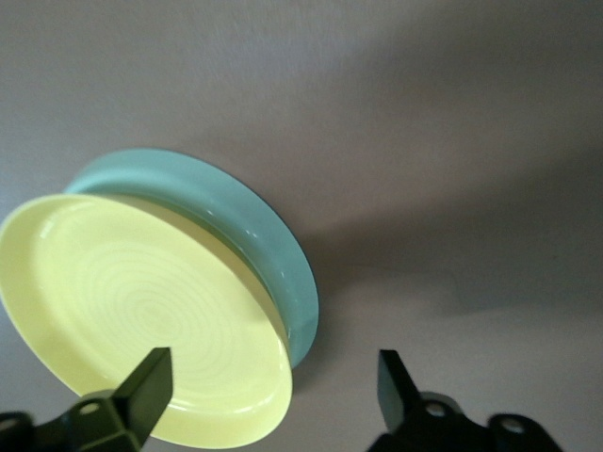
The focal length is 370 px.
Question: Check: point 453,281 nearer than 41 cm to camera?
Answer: yep

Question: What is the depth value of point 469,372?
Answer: 20.3 cm

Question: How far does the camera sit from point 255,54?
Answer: 15.5 cm

